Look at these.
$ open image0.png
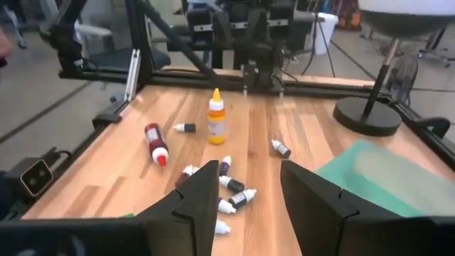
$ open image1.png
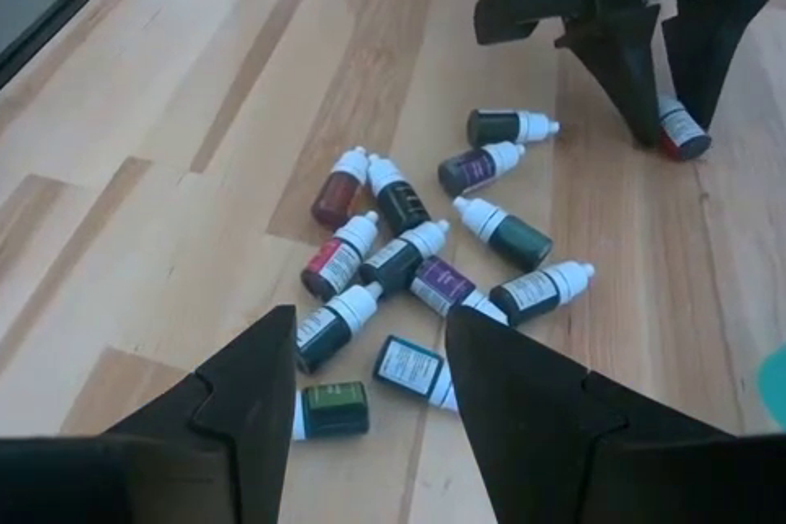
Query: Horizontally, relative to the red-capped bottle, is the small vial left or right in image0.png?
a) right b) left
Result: a
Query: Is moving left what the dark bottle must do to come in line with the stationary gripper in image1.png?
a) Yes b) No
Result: a
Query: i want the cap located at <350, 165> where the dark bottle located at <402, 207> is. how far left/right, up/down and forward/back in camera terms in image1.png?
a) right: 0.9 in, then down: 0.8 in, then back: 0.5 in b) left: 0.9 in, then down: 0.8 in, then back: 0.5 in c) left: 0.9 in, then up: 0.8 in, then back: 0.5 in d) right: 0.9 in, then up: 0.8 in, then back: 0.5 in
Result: a
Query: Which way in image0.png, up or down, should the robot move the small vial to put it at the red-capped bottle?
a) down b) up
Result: b
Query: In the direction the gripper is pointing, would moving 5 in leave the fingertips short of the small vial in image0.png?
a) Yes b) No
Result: a
